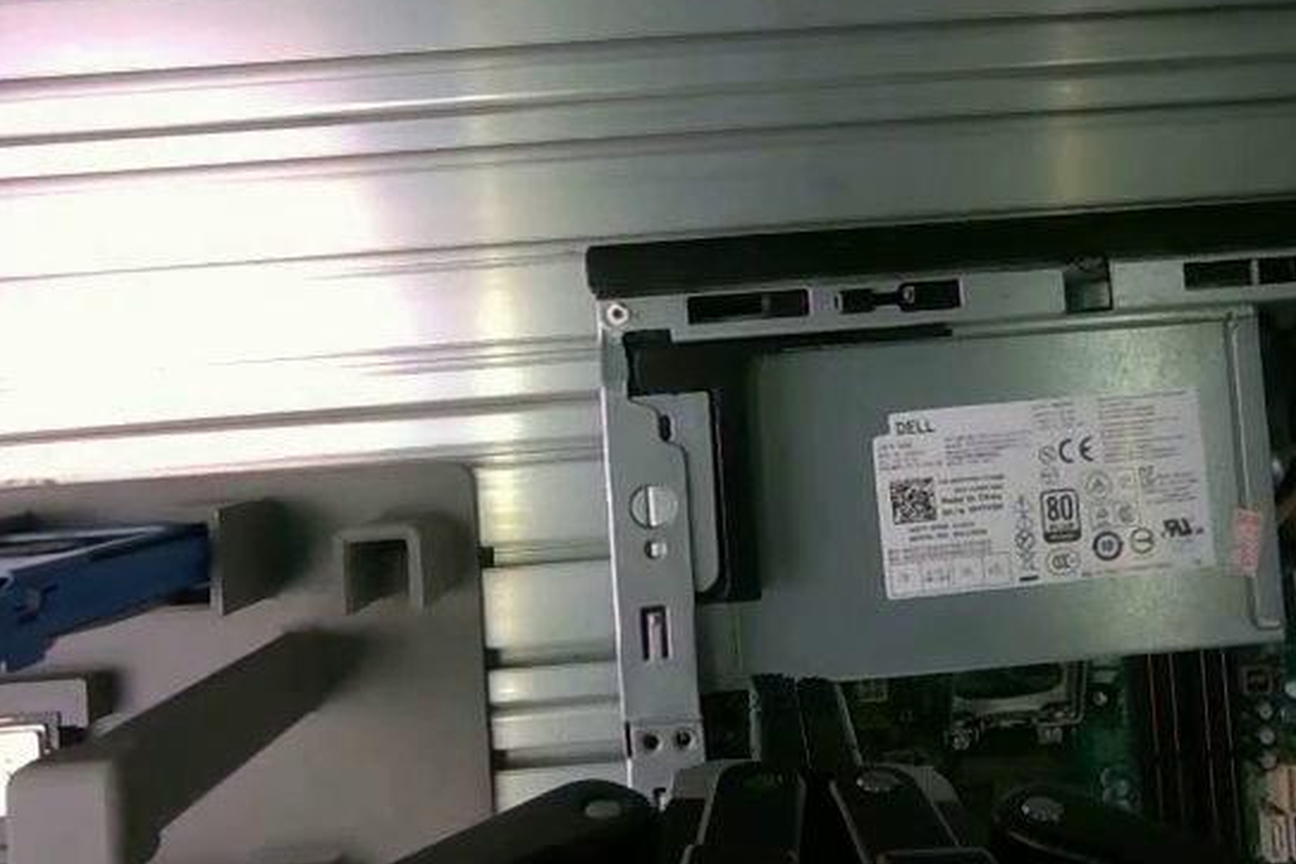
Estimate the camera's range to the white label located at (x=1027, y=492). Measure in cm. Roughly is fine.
22
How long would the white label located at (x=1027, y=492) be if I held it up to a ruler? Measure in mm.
77
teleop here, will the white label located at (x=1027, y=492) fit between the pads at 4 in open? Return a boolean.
True
